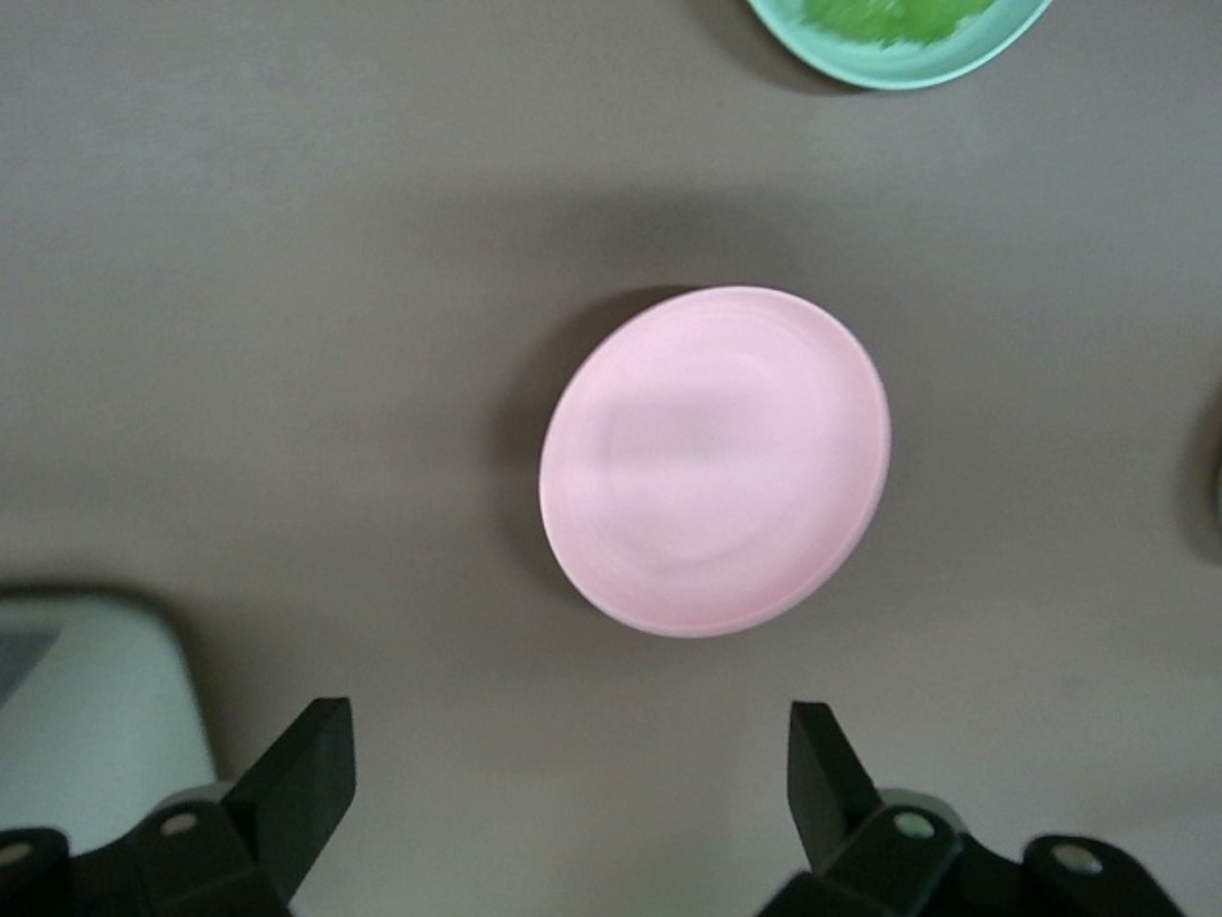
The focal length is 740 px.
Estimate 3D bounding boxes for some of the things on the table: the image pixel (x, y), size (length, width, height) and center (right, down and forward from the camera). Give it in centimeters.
- pink plate: [720, 455], [19.4, 19.4, 2.3], [5.7, 0.6, 41.6] cm

